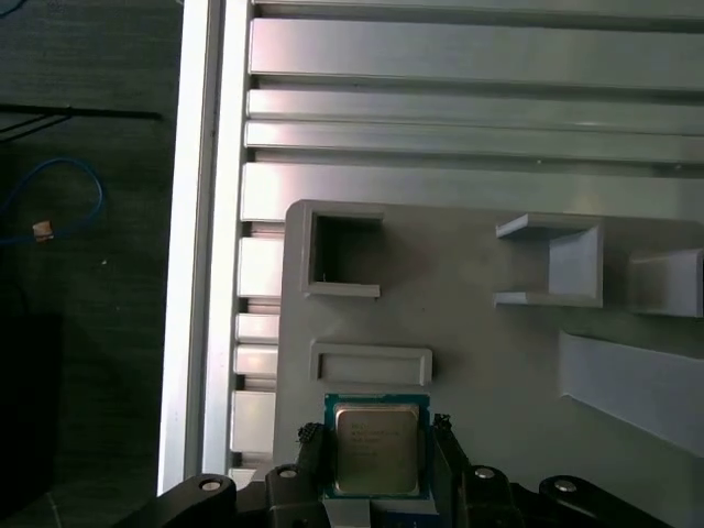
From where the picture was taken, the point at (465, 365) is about 21.9 cm away.
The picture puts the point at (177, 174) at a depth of 23.2 cm.
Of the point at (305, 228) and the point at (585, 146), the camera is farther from the point at (585, 146).
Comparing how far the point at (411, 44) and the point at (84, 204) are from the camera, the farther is the point at (84, 204).
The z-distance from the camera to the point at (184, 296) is 22.9 cm.
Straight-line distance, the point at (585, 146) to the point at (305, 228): 15.9 cm.
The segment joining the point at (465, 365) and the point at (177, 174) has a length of 18.0 cm.
